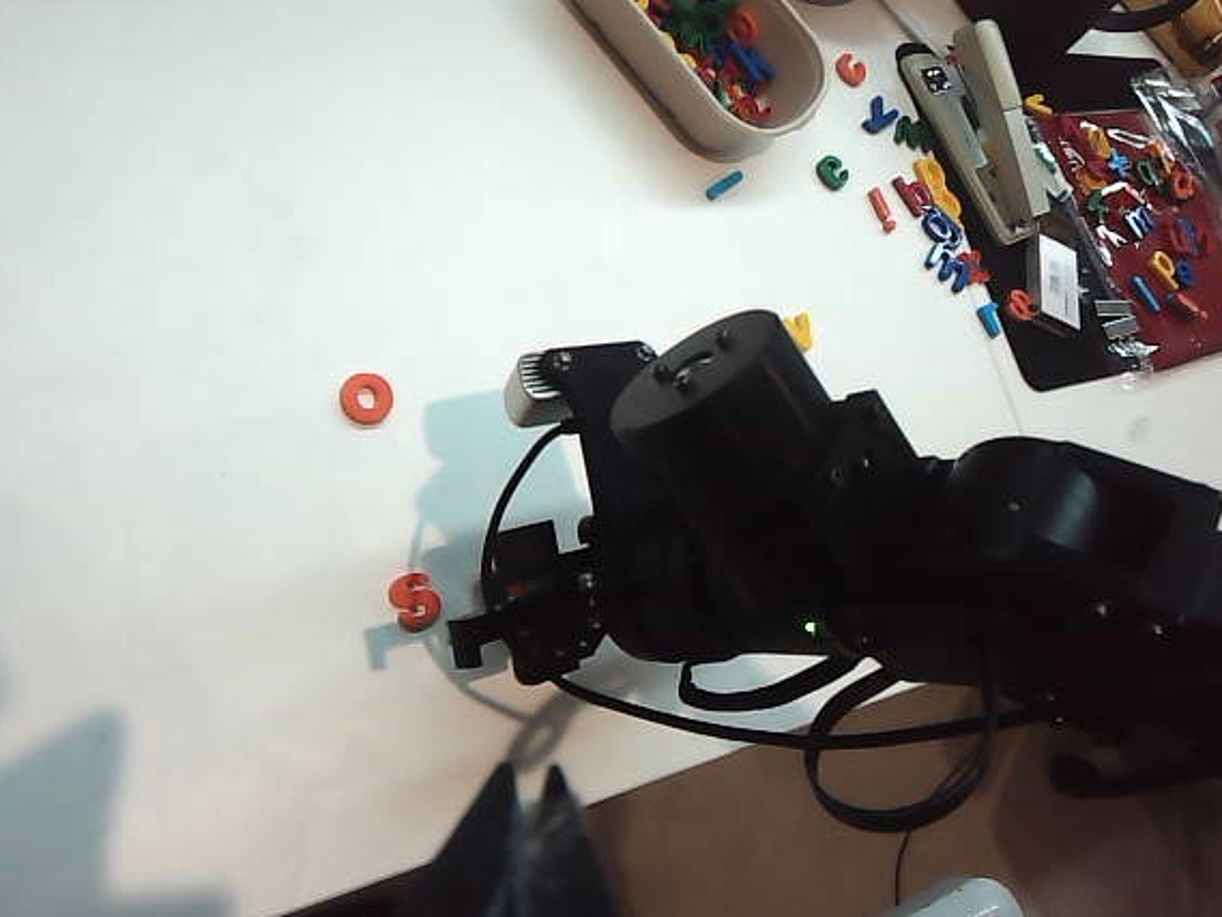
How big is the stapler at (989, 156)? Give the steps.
Real span ~ 13.8 cm
Edge pixels: (955, 66), (1020, 239)
Apparent span = sqrt((1020 - 955)**2 + (239 - 66)**2) = 185 px
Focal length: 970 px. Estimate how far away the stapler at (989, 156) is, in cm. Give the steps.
Distance from the camera = focal length * real span / apparent span = 970 * 13.8 / 185 = 72.4 cm
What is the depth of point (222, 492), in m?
0.422
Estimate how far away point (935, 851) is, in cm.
132.6
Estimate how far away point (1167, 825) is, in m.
1.533
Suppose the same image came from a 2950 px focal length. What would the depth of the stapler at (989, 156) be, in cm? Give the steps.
Distance from the camera = focal length * real span / apparent span = 2950 * 13.8 / 185 = 220.1 cm
